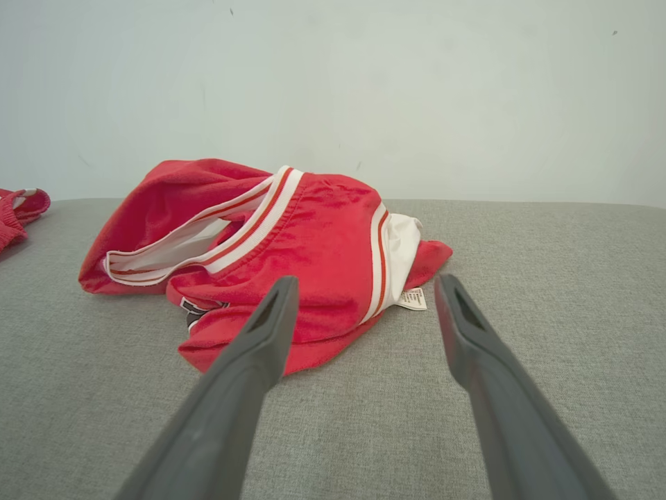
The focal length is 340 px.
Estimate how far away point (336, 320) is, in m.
0.22
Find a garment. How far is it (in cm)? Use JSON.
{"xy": [222, 226], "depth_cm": 26.5}
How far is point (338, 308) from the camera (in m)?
0.22
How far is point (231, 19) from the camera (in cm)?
51.2
